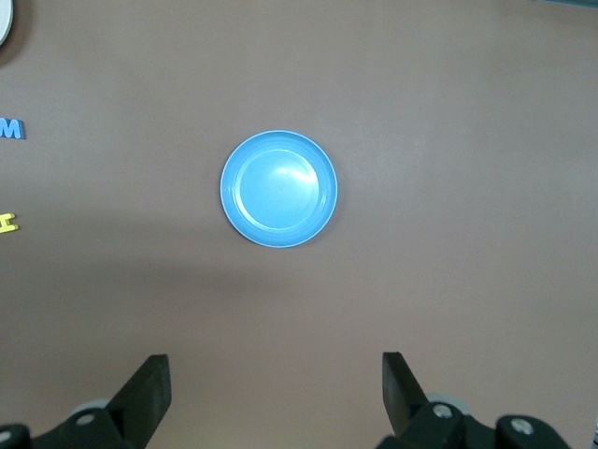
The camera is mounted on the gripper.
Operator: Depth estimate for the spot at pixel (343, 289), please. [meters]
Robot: Roughly 0.657 meters.
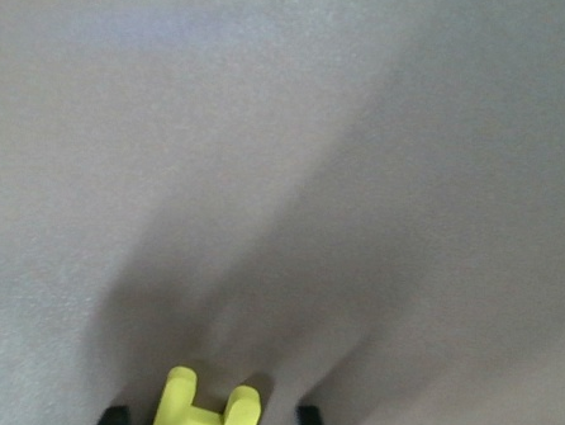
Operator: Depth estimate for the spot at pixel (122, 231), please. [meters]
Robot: Roughly 0.138 meters.
